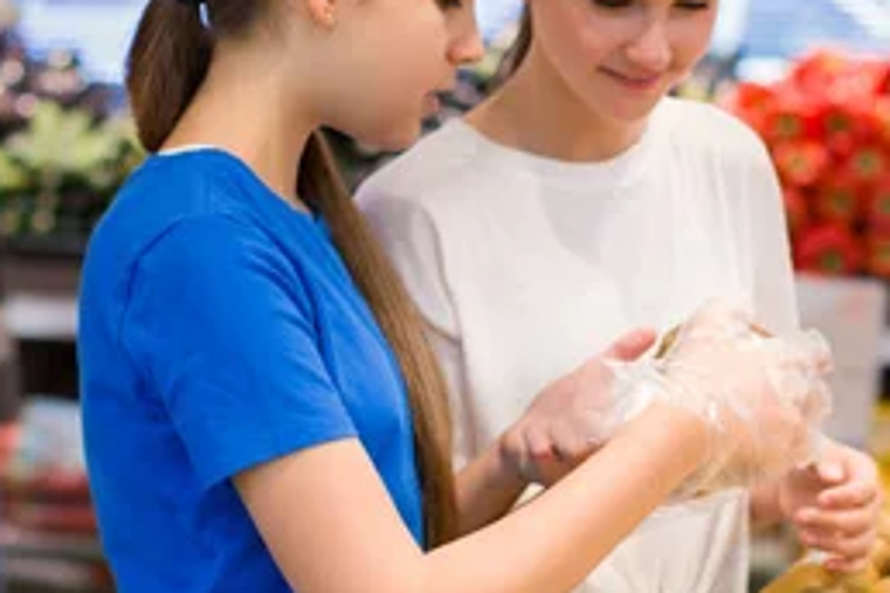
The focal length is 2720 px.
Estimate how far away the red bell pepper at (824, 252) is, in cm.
599.2
